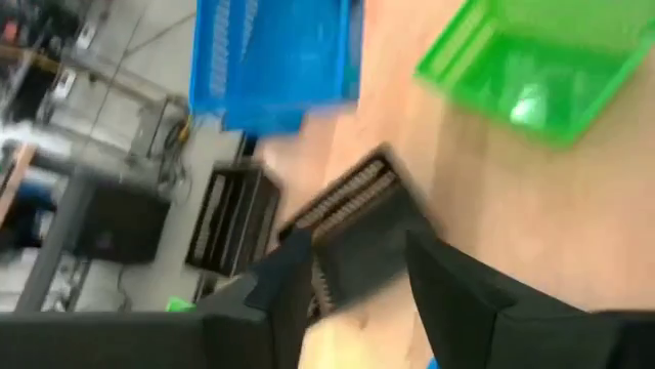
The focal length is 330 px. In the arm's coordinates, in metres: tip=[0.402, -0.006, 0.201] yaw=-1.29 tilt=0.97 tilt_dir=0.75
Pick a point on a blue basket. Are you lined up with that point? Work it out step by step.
Blue basket: pixel (278, 46)
Going straight down, the gripper lands at: (490, 311)
Gap right in the image ≈ -0.089 m
Gap up in the image ≈ 0.193 m
Image right, in the arm's axes = (cos(yaw), sin(yaw)) = (cos(-1.29), sin(-1.29)) = (0.277, -0.961)
Image up, in the arm's axes = (-sin(yaw), cos(yaw)) = (0.961, 0.277)
Move = gap right × image right + gap up × image up = -0.089 × (0.277, -0.961) + 0.193 × (0.961, 0.277) = (0.161, 0.139) m
Target = tip + move = (0.402, -0.006) + (0.161, 0.139) = (0.563, 0.133) m
Length of the move = √(0.161² + 0.139²) = 0.213 m
Lined up (within 0.02 m)? 0.213 ≥ 0.02, so no
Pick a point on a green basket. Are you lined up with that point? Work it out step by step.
Green basket: pixel (530, 59)
Going straight down, the gripper lands at: (490, 311)
Gap right in the image ≈ 0.084 m
Gap up in the image ≈ 0.217 m
Image right, in the arm's axes = (cos(yaw), sin(yaw)) = (cos(-1.29), sin(-1.29)) = (0.277, -0.961)
Image up, in the arm's axes = (-sin(yaw), cos(yaw)) = (0.961, 0.277)
Move = gap right × image right + gap up × image up = 0.084 × (0.277, -0.961) + 0.217 × (0.961, 0.277) = (0.232, -0.021) m
Target = tip + move = (0.402, -0.006) + (0.232, -0.021) = (0.634, -0.027) m
Length of the move = √(0.232² + (-0.021)²) = 0.233 m
Lined up (within 0.02 m)? 0.233 ≥ 0.02, so no
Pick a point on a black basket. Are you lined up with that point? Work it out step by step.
Black basket: pixel (360, 216)
Going straight down, the gripper lands at: (490, 311)
Gap right in the image ≈ -0.113 m
Gap up in the image ≈ 0.107 m
Image right, in the arm's axes = (cos(yaw), sin(yaw)) = (cos(-1.29), sin(-1.29)) = (0.277, -0.961)
Image up, in the arm's axes = (-sin(yaw), cos(yaw)) = (0.961, 0.277)
Move = gap right × image right + gap up × image up = -0.113 × (0.277, -0.961) + 0.107 × (0.961, 0.277) = (0.072, 0.138) m
Target = tip + move = (0.402, -0.006) + (0.072, 0.138) = (0.474, 0.132) m
Length of the move = √(0.072² + 0.138²) = 0.156 m
Lined up (within 0.02 m)? 0.156 ≥ 0.02, so no
